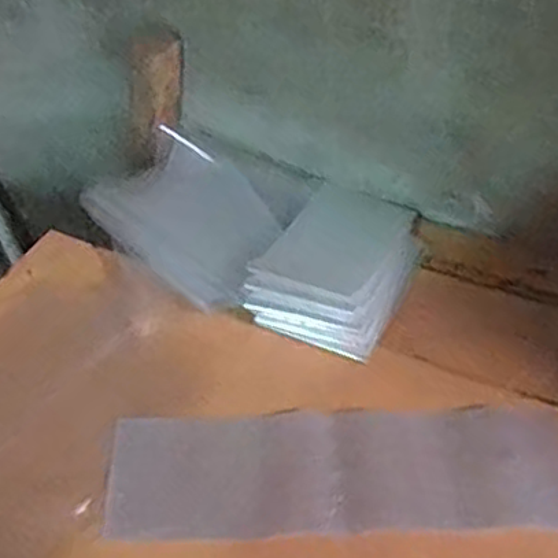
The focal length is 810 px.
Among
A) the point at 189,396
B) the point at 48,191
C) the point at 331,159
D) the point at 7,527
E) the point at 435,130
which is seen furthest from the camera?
the point at 48,191

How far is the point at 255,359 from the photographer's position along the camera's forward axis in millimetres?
750

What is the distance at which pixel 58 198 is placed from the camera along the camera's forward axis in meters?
1.19

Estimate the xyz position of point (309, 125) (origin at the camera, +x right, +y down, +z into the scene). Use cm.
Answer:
(3.4, -17.3, 90.5)

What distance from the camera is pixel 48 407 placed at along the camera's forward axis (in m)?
0.71

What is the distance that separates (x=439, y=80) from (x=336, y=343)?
27.1cm

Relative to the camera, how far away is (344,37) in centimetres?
79.8

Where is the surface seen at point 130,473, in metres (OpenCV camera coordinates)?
(-0.120, 0.155, 0.661)

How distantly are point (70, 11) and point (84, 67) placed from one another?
0.09 metres

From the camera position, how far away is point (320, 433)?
27.41 inches

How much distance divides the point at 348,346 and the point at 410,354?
0.182 ft

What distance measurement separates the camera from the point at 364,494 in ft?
2.17

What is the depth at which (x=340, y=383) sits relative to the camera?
73.5 centimetres

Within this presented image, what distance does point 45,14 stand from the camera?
997 millimetres

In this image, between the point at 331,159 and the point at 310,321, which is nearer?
the point at 310,321

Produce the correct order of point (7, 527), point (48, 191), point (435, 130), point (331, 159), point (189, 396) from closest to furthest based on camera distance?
point (7, 527) → point (189, 396) → point (435, 130) → point (331, 159) → point (48, 191)

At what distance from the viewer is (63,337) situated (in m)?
0.77

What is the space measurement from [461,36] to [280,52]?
7.79 inches

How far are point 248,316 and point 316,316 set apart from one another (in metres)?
0.06

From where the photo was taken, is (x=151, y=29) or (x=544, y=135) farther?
(x=151, y=29)

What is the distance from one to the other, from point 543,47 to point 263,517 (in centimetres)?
45.5

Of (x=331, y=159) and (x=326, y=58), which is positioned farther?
(x=331, y=159)

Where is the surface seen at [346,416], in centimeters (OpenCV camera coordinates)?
(5.6, 11.5, 71.2)
